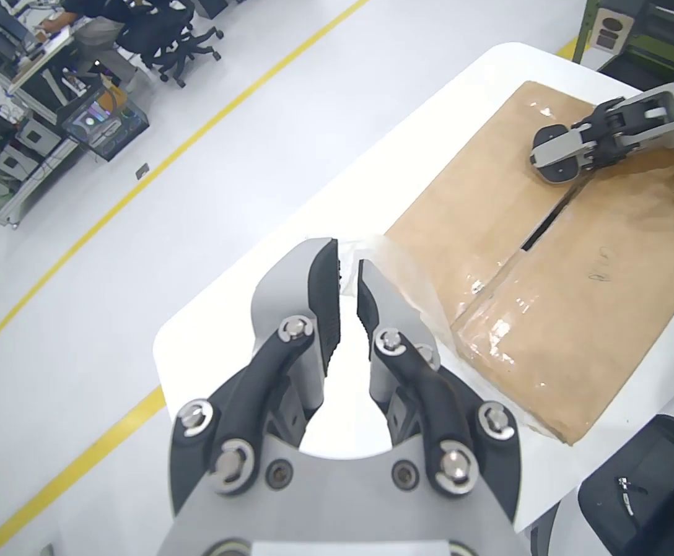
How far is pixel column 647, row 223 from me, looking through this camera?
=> About 232 millimeters
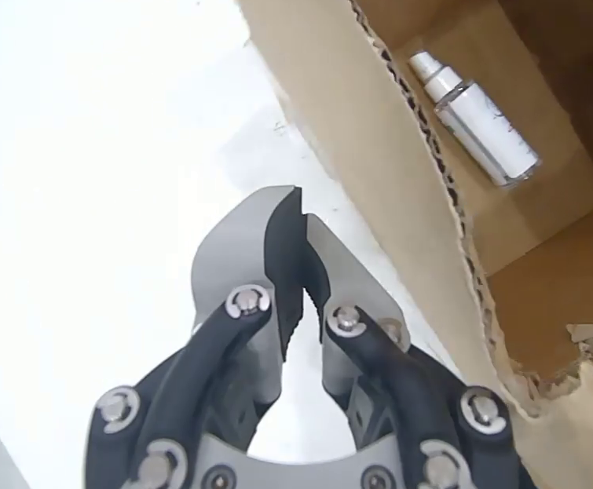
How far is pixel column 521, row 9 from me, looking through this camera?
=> About 314 millimeters
